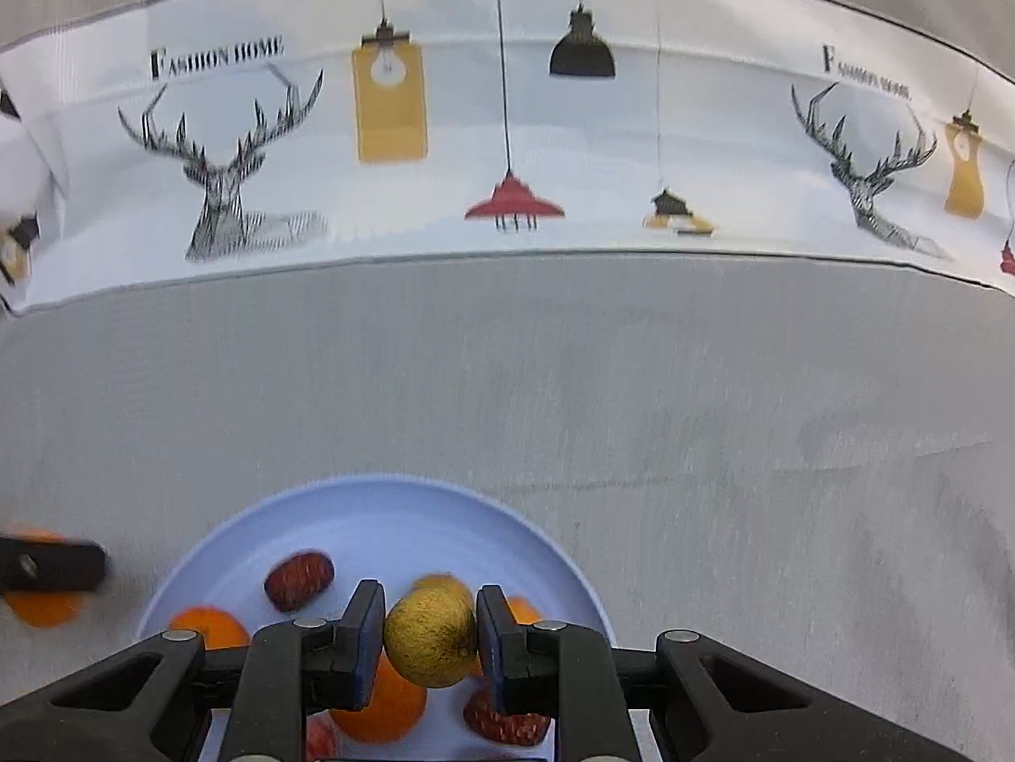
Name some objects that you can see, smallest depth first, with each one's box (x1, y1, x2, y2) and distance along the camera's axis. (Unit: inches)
- red fruit: [464, 689, 551, 747], 8.1 in
- orange fruit: [330, 653, 427, 744], 8.1 in
- orange fruit: [473, 596, 543, 677], 8.8 in
- orange fruit: [168, 605, 251, 650], 8.9 in
- red fruit: [264, 552, 334, 613], 9.9 in

